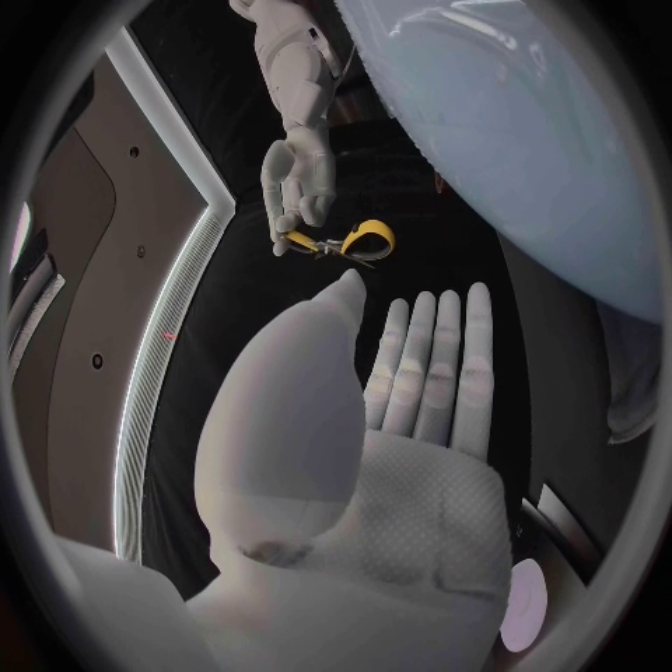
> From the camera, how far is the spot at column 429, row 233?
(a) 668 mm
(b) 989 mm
a
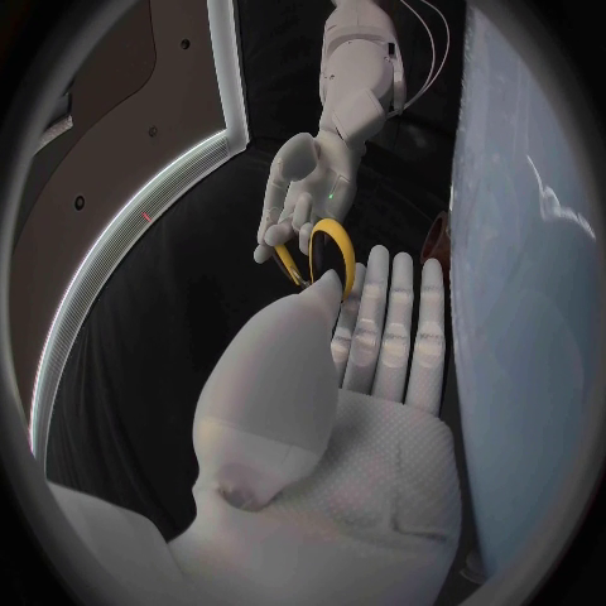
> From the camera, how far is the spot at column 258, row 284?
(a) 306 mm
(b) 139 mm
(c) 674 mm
c
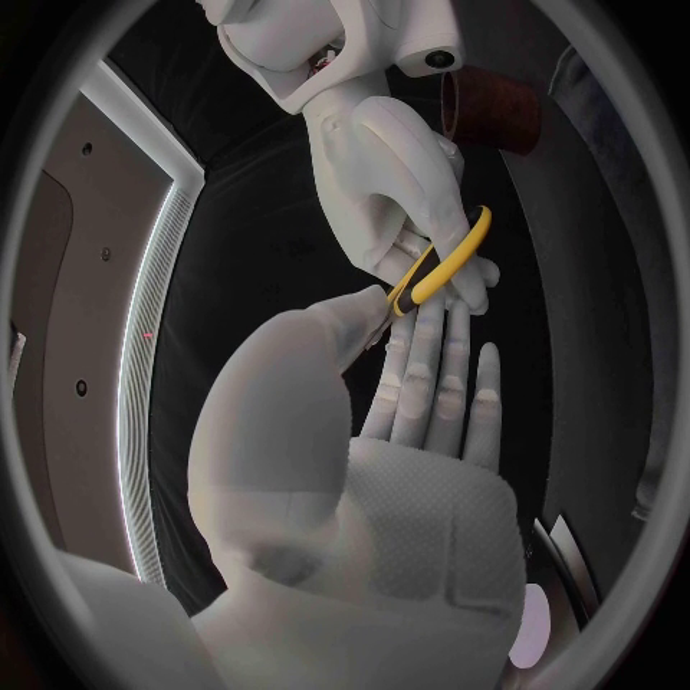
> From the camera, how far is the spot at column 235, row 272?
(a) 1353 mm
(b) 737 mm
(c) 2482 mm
b
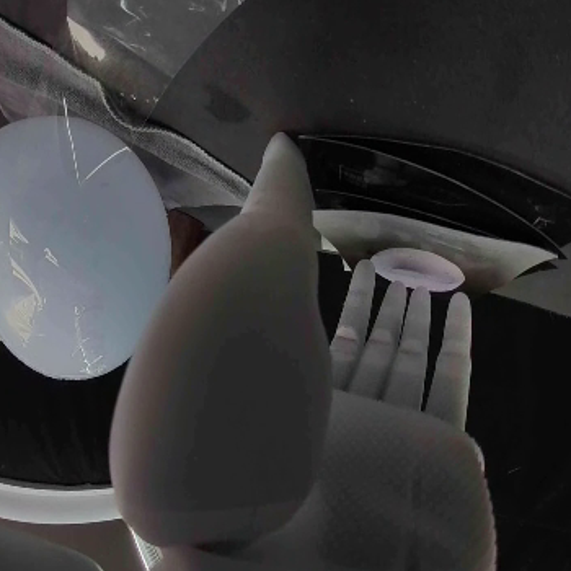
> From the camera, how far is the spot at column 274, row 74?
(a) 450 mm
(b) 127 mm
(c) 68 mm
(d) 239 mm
c
